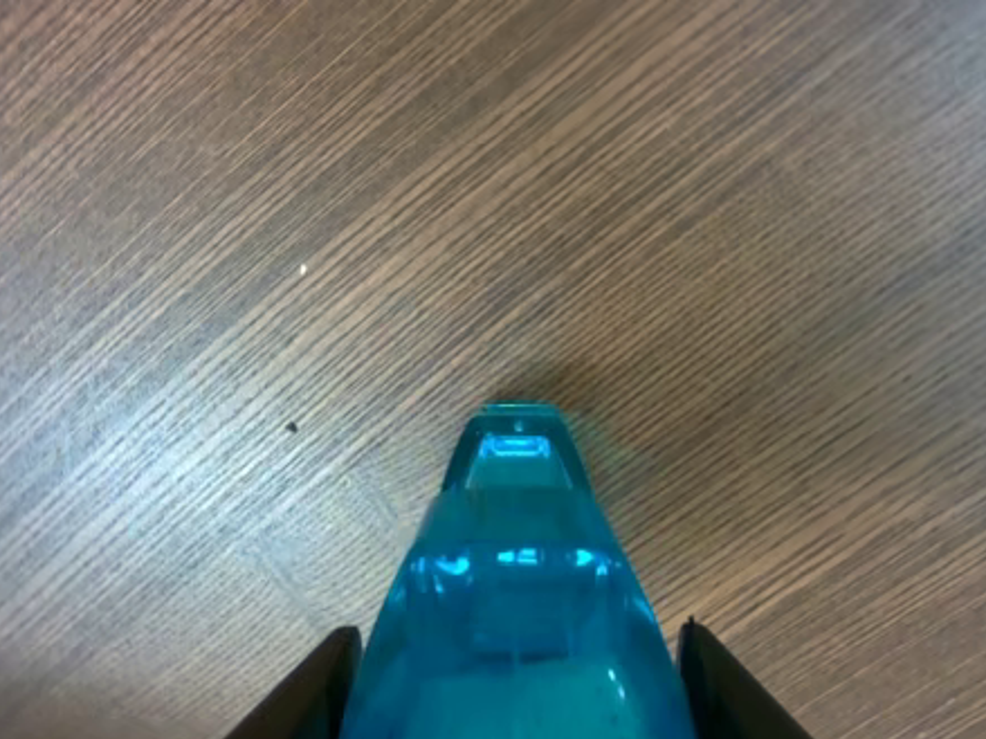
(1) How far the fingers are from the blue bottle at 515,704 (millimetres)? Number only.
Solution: 21
